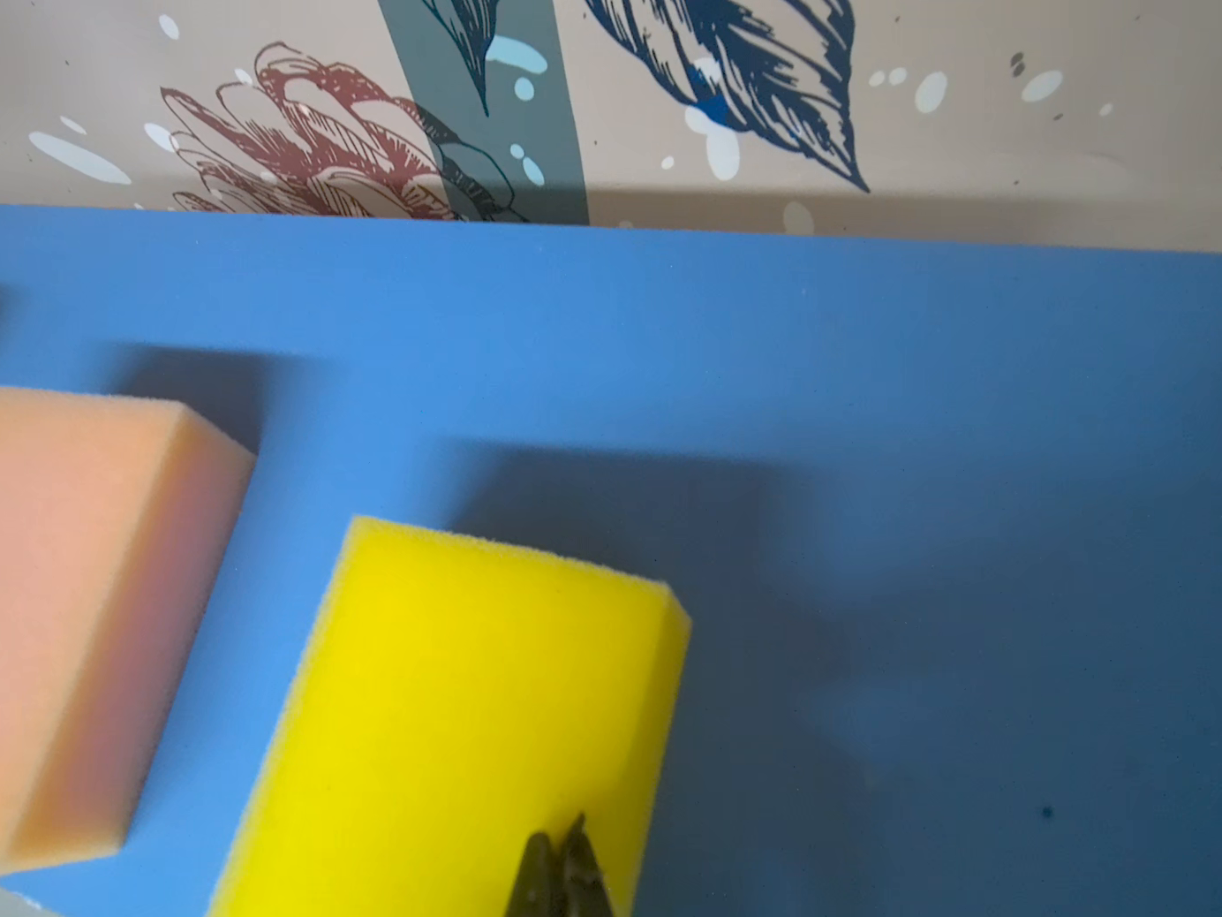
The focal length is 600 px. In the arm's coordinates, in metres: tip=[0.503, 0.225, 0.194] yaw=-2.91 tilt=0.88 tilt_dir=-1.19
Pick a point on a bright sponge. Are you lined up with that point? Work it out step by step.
Bright sponge: at (447, 734)
Going straight down, the gripper lands at: (581, 843)
Gap right in the picture ~ -0.019 m
Gap up in the picture ~ 0.019 m
Picture right, in the arm's axes = (cos(yaw), sin(yaw)) = (cos(-2.91), sin(-2.91)) = (-0.973, -0.230)
Picture up, in the arm's axes = (-sin(yaw), cos(yaw)) = (0.230, -0.973)
Move = gap right * picture right + gap up * picture up = -0.019 * (-0.973, -0.230) + 0.019 * (0.230, -0.973) = (0.023, -0.014) m
Target = tip + move = (0.503, 0.225) + (0.023, -0.014) = (0.526, 0.211) m
Length of the move = sqrt(0.023**2 + (-0.014)**2) = 0.027 m
Lined up (within 0.02 m)? 0.027 >= 0.02, so no
